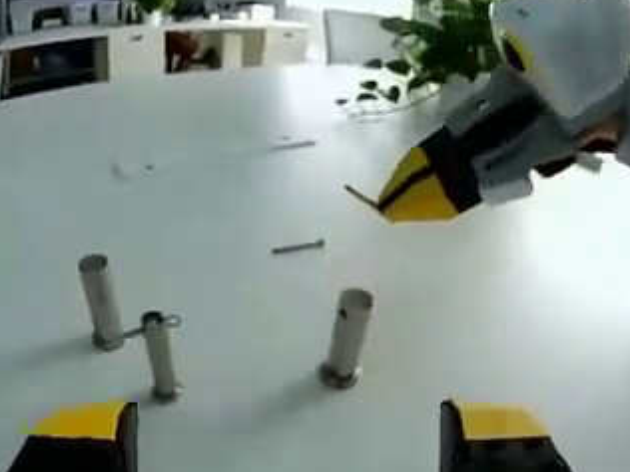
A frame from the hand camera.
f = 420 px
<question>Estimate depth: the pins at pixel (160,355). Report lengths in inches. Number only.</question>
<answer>8.1</answer>
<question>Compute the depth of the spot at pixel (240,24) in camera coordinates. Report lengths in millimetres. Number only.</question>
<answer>3039</answer>
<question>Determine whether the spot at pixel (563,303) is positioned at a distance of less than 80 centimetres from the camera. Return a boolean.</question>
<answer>true</answer>
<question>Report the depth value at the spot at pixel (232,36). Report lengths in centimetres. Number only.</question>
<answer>329.6</answer>
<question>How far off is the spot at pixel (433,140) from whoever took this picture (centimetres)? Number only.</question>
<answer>26.5</answer>
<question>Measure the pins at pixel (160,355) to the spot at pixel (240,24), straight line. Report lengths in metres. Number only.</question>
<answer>3.366</answer>
